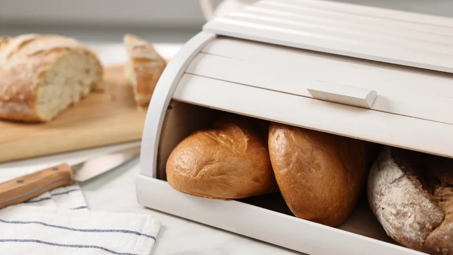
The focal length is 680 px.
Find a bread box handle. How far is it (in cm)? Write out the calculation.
Location: (342, 94)
Endpoints: (307, 88), (373, 100)
Size in the image = sqrt((373 - 307)^2 + (100 - 88)^2) = 67 px
Actual size: about 6.9 cm
Depth = focal length * actual size / size in the image = 680 * 6.9 / 67 = 70.0 cm
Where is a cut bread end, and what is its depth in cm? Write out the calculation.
Location: (68, 82)
Endpoints: (37, 114), (95, 56)
Size in the image = sqrt((95 - 37)^2 + (114 - 56)^2) = 82 px
Actual size: about 12.8 cm
Depth = focal length * actual size / size in the image = 680 * 12.8 / 82 = 106.1 cm
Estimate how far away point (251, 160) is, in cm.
74.5
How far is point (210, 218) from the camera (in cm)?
76.8
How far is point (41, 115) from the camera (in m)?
0.991
